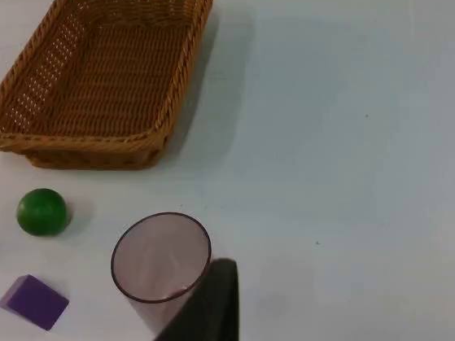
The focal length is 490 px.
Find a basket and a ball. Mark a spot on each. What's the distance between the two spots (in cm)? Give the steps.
Basket: at (80, 144), depth ≈ 45.8 cm
Ball: at (42, 212), depth ≈ 45.3 cm
Offset in the image plane ≈ 6.9 cm
Depth offset = 45.8 - 45.3 = 0.5 cm
Straight-line distance = √(offset in the image plane² + depth offset²) = √(6.9² + 0.5²) = 6.9 cm
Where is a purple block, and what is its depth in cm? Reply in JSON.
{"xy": [33, 302], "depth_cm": 41.3}
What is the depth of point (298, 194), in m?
0.483
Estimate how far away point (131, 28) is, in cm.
67.9
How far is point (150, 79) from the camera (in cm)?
60.8
